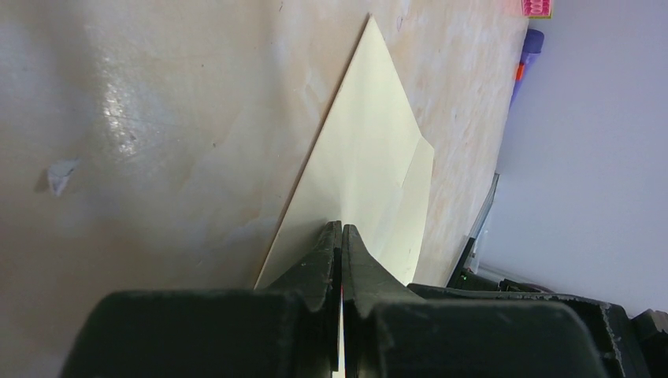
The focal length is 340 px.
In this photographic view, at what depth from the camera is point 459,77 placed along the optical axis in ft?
0.897

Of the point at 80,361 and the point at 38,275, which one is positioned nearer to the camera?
the point at 80,361

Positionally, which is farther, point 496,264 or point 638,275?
point 496,264

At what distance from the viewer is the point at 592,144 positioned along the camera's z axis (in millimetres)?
640

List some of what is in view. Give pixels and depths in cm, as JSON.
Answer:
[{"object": "small paper scrap", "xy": [60, 173], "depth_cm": 6.1}, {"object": "envelope", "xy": [371, 150], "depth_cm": 16.7}]

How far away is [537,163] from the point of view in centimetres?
71.3

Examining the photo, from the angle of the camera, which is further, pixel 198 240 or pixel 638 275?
pixel 638 275

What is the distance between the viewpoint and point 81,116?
6.1 centimetres

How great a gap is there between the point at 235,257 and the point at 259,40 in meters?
0.064

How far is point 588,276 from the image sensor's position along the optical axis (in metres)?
0.781

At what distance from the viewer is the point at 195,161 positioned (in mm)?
84

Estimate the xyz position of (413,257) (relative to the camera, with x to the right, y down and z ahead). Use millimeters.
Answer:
(66, 61, 300)

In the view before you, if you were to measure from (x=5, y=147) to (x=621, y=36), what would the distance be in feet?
2.429

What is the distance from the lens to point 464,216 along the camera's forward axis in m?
0.503

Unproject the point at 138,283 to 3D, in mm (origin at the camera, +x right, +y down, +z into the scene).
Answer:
(-48, 22, 80)

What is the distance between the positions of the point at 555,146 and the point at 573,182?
8.9 centimetres

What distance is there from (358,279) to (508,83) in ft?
1.762

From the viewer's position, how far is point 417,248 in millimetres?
302
